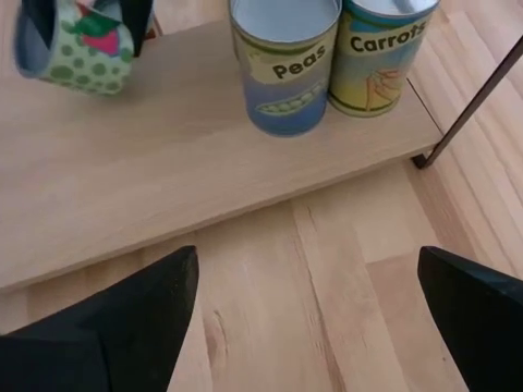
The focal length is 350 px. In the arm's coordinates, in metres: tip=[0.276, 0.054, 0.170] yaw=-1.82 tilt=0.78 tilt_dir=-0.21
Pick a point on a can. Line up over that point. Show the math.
Can: at (77, 49)
Going straight down, the gripper lands at: (303, 317)
Error right in the image ≈ -0.154 m
Error up in the image ≈ 0.162 m
Image right, in the arm's axes = (cos(yaw), sin(yaw)) = (cos(-1.82), sin(-1.82)) = (-0.247, -0.969)
Image up, in the arm's axes = (-sin(yaw), cos(yaw)) = (0.969, -0.247)
Move = error right × image right + error up × image up = -0.154 × (-0.247, -0.969) + 0.162 × (0.969, -0.247) = (0.195, 0.109) m
Goal = tip + move = (0.276, 0.054) + (0.195, 0.109) = (0.471, 0.163) m
Length of the move = √(0.195² + 0.109²) = 0.223 m
Lined up to begin with (within 0.02 m)? 0.223 ≥ 0.02, so no
